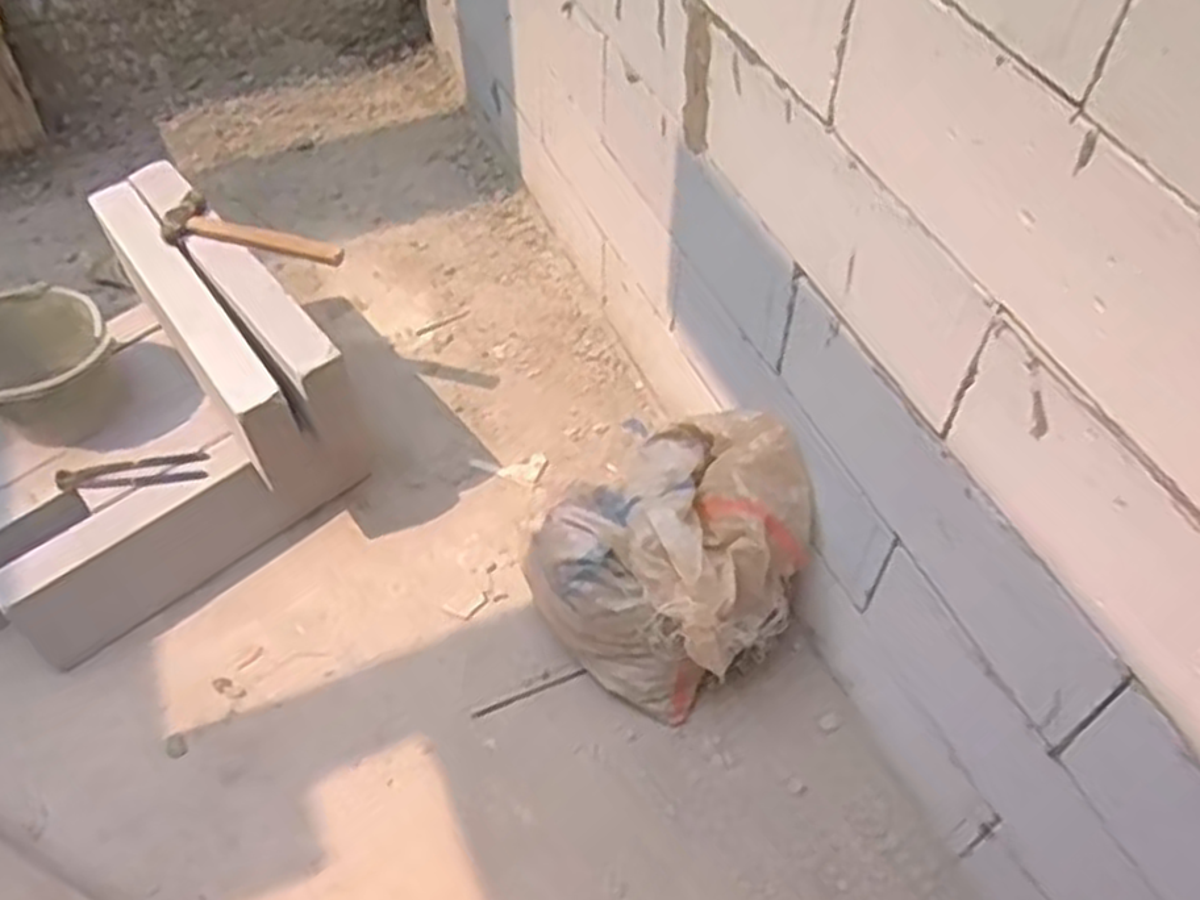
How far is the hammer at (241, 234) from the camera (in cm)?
158.0
